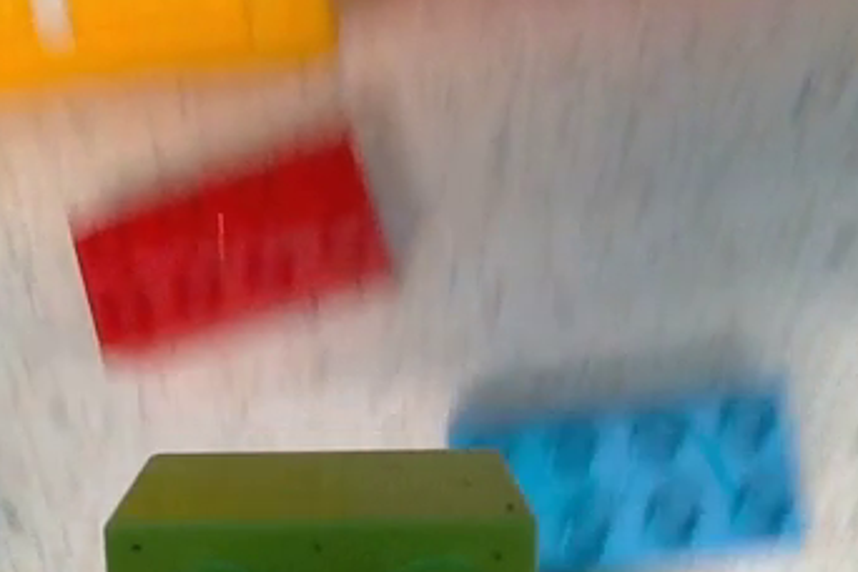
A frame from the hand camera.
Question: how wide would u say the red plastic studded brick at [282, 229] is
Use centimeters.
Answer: ~3.0 cm

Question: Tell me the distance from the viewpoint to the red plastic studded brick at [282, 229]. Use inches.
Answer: ~7.9 in

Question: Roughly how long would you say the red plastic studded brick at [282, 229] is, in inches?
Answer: ~2.5 in

